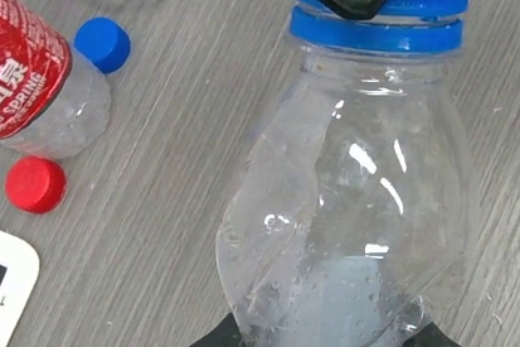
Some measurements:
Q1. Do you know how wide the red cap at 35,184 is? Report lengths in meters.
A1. 0.032 m

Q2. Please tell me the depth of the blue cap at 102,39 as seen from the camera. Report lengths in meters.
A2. 0.307 m

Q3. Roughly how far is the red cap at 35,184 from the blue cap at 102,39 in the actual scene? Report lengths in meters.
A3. 0.090 m

